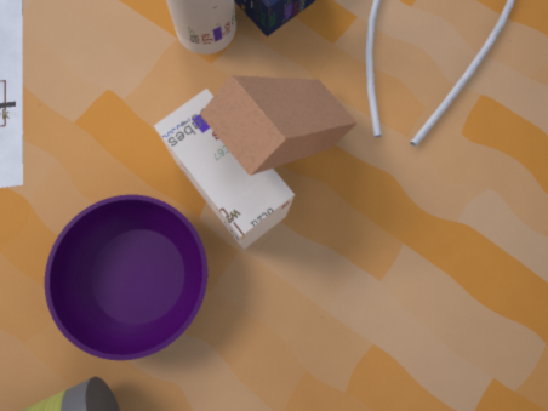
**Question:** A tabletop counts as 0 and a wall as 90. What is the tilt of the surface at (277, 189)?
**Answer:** 0°

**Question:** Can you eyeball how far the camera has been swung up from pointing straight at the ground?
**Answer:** 11°

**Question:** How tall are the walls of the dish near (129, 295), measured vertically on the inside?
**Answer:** 2.9 cm

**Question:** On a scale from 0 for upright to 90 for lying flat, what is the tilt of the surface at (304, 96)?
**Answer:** 38°

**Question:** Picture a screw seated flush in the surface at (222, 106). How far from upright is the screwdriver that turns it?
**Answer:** 38°

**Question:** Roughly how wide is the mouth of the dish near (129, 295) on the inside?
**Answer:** 9.8 cm

